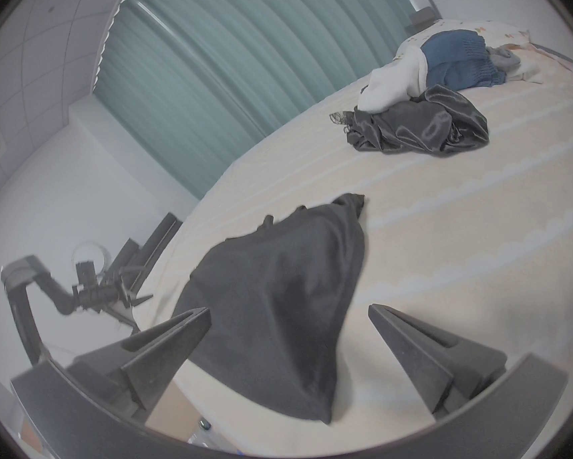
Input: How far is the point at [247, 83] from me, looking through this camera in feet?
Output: About 4.0 ft
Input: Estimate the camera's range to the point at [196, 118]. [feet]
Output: About 5.1 ft
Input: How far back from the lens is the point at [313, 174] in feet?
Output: About 1.1 ft
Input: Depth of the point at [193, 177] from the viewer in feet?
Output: About 7.3 ft
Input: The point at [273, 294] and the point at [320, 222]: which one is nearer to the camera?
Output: The point at [273, 294]
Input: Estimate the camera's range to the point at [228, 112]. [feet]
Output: About 4.8 ft
